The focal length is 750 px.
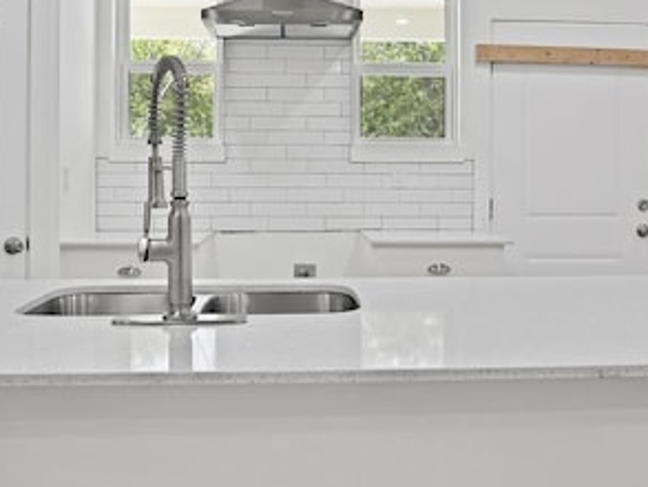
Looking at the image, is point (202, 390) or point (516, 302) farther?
point (516, 302)

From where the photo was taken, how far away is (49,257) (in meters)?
3.38

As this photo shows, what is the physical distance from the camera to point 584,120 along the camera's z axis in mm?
4285

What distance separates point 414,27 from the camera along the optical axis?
4192 millimetres

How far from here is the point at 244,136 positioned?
4117 millimetres

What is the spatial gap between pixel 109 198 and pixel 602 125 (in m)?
2.82

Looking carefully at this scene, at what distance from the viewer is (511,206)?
4269 millimetres

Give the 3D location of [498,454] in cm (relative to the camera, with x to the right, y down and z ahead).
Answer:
(34, 40, 149)

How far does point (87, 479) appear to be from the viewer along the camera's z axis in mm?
1446

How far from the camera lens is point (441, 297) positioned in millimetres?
1869

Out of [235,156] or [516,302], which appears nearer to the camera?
[516,302]

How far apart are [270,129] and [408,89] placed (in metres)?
0.82

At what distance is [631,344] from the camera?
1.40 m

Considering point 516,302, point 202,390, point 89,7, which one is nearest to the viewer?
point 202,390

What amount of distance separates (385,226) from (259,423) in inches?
111

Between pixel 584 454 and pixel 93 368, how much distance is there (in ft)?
3.09

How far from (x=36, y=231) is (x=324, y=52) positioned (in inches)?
70.2

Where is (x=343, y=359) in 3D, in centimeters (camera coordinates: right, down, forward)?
(3, 19, 129)

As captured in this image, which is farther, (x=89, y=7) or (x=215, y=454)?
(x=89, y=7)

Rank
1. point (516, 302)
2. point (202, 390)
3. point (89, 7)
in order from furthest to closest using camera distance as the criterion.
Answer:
point (89, 7)
point (516, 302)
point (202, 390)

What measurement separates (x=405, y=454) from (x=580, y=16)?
3459 millimetres

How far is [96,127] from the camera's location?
13.3 ft

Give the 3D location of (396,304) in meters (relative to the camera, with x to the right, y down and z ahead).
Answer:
(0.17, 0.14, 1.78)
